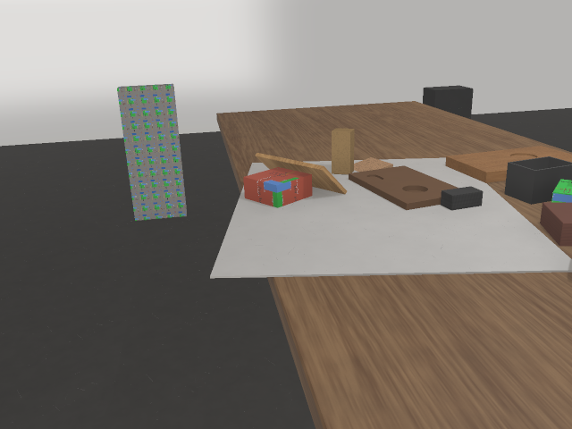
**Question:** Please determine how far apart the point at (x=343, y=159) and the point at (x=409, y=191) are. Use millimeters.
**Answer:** 163

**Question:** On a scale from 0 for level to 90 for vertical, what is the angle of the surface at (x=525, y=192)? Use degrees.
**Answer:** 90

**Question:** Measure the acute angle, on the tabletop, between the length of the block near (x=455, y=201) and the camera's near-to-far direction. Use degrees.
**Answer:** 72

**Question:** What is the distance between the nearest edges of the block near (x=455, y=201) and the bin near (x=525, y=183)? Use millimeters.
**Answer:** 74

